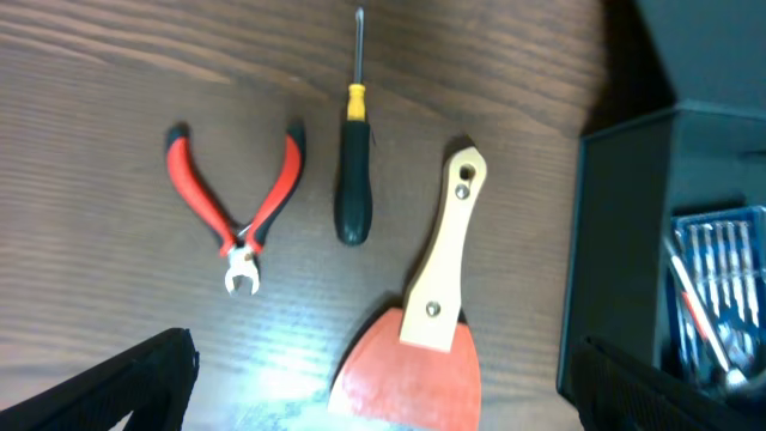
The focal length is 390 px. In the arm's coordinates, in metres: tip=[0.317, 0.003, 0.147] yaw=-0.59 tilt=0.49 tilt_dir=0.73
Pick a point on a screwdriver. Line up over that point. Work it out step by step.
Screwdriver: pixel (353, 168)
Spot straight below the gripper: (350, 272)
Gap right in the picture ≈ -0.001 m
Gap up in the picture ≈ 0.066 m
Picture right, in the arm's axes = (cos(yaw), sin(yaw)) = (cos(-0.59), sin(-0.59)) = (0.831, -0.556)
Picture up, in the arm's axes = (-sin(yaw), cos(yaw)) = (0.556, 0.831)
Move = gap right × picture right + gap up × picture up = -0.001 × (0.831, -0.556) + 0.066 × (0.556, 0.831) = (0.036, 0.055) m
Target = tip + move = (0.317, 0.003) + (0.036, 0.055) = (0.353, 0.058) m
Distance to move = √(0.036² + 0.055²) = 0.066 m
Lined up before the move (within 0.02 m)? 0.066 ≥ 0.02, so no
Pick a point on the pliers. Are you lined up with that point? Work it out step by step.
Pliers: pixel (243, 256)
Spot straight below the gripper: (350, 272)
Gap right in the picture ≈ -0.067 m
Gap up in the picture ≈ 0.010 m
Picture right, in the arm's axes = (cos(yaw), sin(yaw)) = (cos(-0.59), sin(-0.59)) = (0.831, -0.556)
Picture up, in the arm's axes = (-sin(yaw), cos(yaw)) = (0.556, 0.831)
Move = gap right × picture right + gap up × picture up = -0.067 × (0.831, -0.556) + 0.010 × (0.556, 0.831) = (-0.050, 0.046) m
Target = tip + move = (0.317, 0.003) + (-0.050, 0.046) = (0.267, 0.049) m
Distance to move = √((-0.050)² + 0.046²) = 0.068 m
Lined up (within 0.02 m)? 0.068 ≥ 0.02, so no
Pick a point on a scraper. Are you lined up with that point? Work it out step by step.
Scraper: pixel (427, 323)
Spot straight below the gripper: (350, 272)
Gap right in the picture ≈ 0.048 m
Gap up in the picture ≈ -0.030 m
Picture right, in the arm's axes = (cos(yaw), sin(yaw)) = (cos(-0.59), sin(-0.59)) = (0.831, -0.556)
Picture up, in the arm's axes = (-sin(yaw), cos(yaw)) = (0.556, 0.831)
Move = gap right × picture right + gap up × picture up = 0.048 × (0.831, -0.556) + (-0.030) × (0.556, 0.831) = (0.023, -0.052) m
Target = tip + move = (0.317, 0.003) + (0.023, -0.052) = (0.340, -0.049) m
Distance to move = √(0.023² + (-0.052)²) = 0.057 m
Lined up (within 0.02 m)? 0.057 ≥ 0.02, so no
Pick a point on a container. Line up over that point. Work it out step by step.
Container: pixel (616, 263)
Spot straight below the gripper: (350, 272)
Gap right in the picture ≈ 0.153 m
Gap up in the picture ≈ 0.011 m
Picture right, in the arm's axes = (cos(yaw), sin(yaw)) = (cos(-0.59), sin(-0.59)) = (0.831, -0.556)
Picture up, in the arm's axes = (-sin(yaw), cos(yaw)) = (0.556, 0.831)
Move = gap right × picture right + gap up × picture up = 0.153 × (0.831, -0.556) + 0.011 × (0.556, 0.831) = (0.133, -0.076) m
Target = tip + move = (0.317, 0.003) + (0.133, -0.076) = (0.450, -0.073) m
Distance to move = √(0.133² + (-0.076)²) = 0.153 m
Lined up before the move (within 0.02 m)? 0.153 ≥ 0.02, so no
